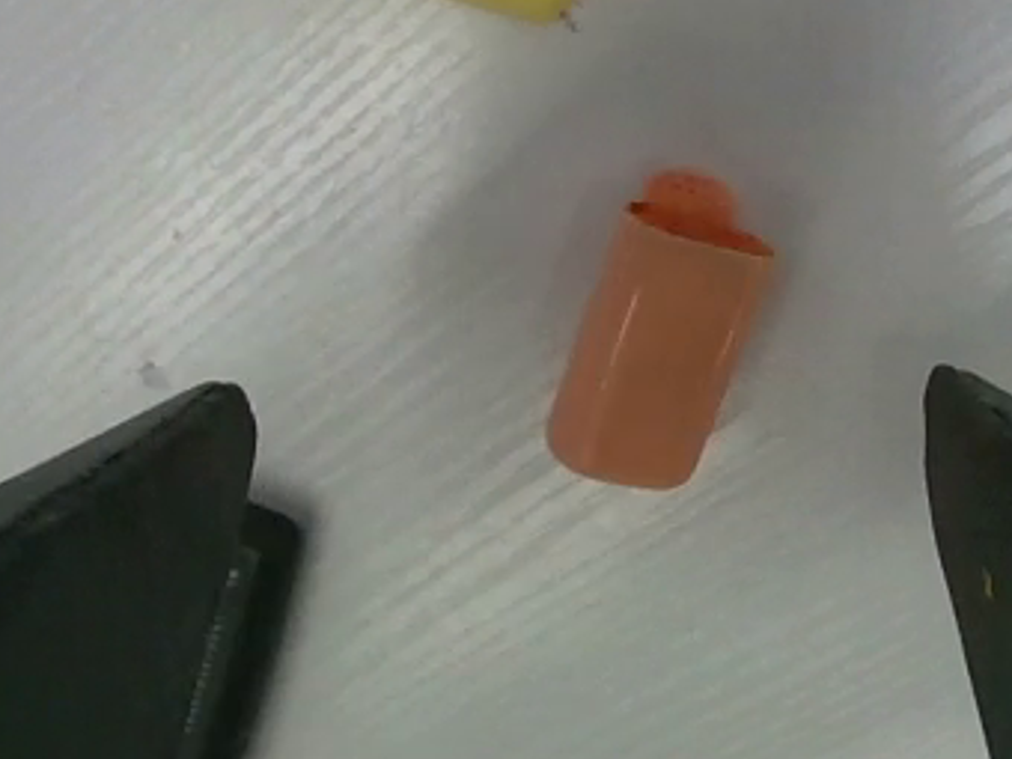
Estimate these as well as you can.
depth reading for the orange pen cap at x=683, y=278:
164 mm
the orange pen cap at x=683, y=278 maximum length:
47 mm
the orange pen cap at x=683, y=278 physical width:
22 mm
